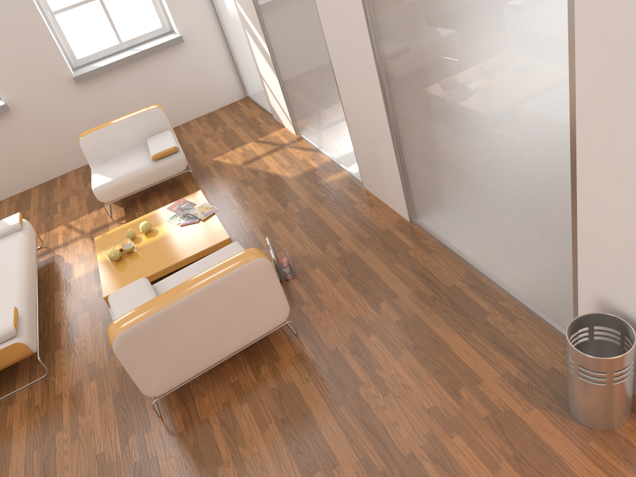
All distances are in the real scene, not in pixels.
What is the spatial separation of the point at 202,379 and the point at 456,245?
1741 mm

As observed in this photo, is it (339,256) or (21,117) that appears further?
(21,117)

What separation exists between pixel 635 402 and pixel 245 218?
312 centimetres

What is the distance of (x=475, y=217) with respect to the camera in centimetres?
306

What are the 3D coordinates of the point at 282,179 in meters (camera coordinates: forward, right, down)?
(5.02, -0.33, -0.54)

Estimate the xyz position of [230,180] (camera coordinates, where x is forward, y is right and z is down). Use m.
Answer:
(5.31, -0.85, -0.56)

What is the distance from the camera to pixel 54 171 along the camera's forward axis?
6.68 metres

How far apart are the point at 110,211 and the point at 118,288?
1734 millimetres

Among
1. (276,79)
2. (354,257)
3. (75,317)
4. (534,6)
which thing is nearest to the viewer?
(534,6)

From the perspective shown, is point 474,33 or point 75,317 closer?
point 474,33

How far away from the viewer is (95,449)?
301 cm

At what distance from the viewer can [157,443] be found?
2.93 metres

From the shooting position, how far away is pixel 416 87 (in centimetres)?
300

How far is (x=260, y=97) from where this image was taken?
21.6 ft

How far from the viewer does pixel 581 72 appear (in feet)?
6.14

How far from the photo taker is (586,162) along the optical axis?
80.5 inches

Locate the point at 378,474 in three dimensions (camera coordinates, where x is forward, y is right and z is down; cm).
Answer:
(244, 27, 104)

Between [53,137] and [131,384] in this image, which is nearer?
[131,384]

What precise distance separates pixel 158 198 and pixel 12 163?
2.31m

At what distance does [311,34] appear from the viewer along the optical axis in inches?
161

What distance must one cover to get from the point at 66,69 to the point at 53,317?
3359mm

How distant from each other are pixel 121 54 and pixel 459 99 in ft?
17.0

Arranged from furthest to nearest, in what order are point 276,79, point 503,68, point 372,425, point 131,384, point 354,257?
point 276,79 > point 354,257 > point 131,384 > point 372,425 > point 503,68
